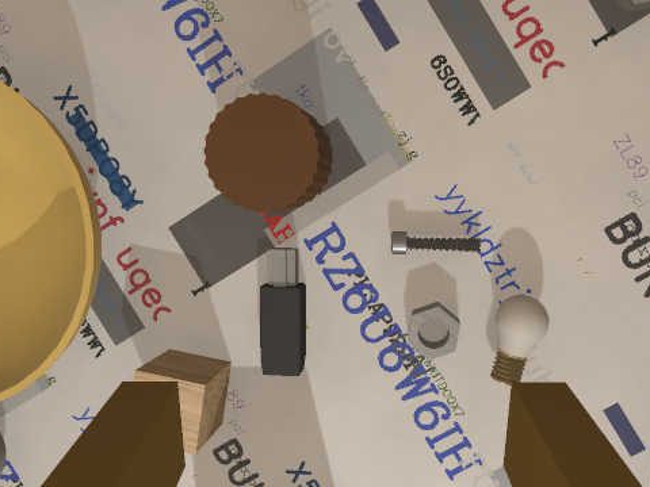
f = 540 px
Prompt: Kindly provide the distance between the cap at (267,153) and the bowl at (0,240). Measure in centimetres.
Response: Approx. 13.6 centimetres.

Prompt: Depth estimate for the cap at (267,153), please. Measure in centimetres.
Response: Approx. 19.6 centimetres.

Prompt: Depth order question: does the bulb at (517,336) come after the bowl at (0,240) going away from the camera?
Response: No.

